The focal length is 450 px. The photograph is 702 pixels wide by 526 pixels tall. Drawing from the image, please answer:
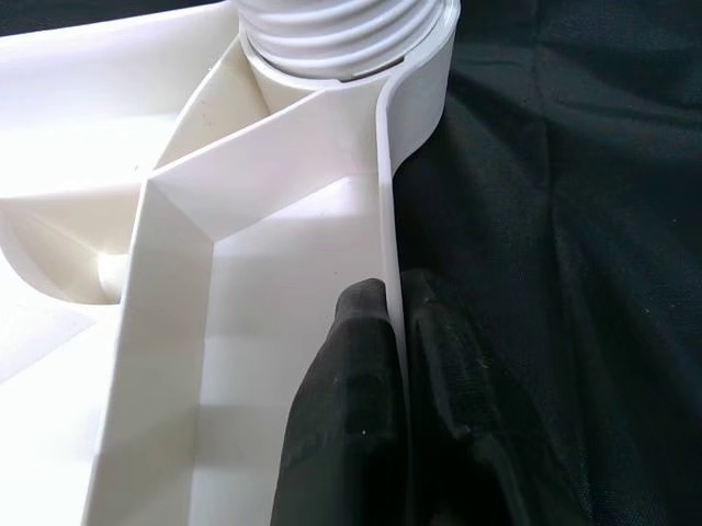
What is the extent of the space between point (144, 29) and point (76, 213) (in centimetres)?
7.0

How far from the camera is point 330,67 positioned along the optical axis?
0.107m

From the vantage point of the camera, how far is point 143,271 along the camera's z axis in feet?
0.380

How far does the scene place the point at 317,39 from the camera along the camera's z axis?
0.102 meters

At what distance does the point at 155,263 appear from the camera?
12.1 centimetres

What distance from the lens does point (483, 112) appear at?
137 millimetres

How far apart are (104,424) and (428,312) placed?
0.071 meters

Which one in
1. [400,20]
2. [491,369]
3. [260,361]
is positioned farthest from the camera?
[260,361]

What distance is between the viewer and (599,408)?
0.098m

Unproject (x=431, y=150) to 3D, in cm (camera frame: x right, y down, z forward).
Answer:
(2.3, -3.5, 13.3)

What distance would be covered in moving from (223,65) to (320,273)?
7.5 cm

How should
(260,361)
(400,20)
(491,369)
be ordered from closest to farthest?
1. (491,369)
2. (400,20)
3. (260,361)

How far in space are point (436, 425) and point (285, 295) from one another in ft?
0.267

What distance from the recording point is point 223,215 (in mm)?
142

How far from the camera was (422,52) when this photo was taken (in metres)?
0.106

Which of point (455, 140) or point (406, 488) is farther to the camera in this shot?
point (455, 140)

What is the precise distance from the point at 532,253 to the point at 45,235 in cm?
15.0

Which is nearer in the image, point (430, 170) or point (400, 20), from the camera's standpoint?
point (400, 20)

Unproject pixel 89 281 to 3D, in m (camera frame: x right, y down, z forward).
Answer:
(-0.092, 0.005, 0.151)

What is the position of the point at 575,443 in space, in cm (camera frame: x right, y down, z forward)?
(4.8, 3.8, 9.6)

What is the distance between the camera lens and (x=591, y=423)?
0.097m

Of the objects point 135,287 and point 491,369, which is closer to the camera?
point 491,369
